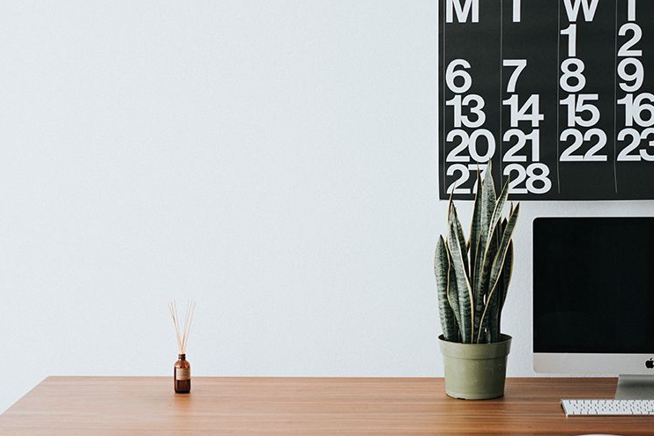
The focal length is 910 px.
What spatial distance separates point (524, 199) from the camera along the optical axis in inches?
102

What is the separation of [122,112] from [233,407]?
96 cm

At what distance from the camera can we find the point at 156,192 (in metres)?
2.69

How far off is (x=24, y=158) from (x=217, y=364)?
844mm

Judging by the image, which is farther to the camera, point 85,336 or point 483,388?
point 85,336

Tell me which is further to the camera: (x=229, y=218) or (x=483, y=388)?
(x=229, y=218)

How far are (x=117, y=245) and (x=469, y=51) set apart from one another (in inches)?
46.5

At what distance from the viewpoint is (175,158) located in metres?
2.68

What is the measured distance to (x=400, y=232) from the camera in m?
2.67

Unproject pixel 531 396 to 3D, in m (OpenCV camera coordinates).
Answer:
(0.53, 0.46, 2.33)

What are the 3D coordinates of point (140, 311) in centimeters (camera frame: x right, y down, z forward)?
(-56, 28, 272)

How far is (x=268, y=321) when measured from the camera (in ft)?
8.88

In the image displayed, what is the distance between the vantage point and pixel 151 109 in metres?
2.68

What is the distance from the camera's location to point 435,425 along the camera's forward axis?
2073mm

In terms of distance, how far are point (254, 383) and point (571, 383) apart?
870 mm

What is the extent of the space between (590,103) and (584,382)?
2.57 ft

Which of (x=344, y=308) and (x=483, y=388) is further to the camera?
(x=344, y=308)

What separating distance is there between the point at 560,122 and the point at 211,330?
1.19 m

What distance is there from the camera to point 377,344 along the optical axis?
8.85 feet

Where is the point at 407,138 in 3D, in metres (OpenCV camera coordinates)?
(0.24, -0.23, 2.65)

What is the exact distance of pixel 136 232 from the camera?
270 centimetres
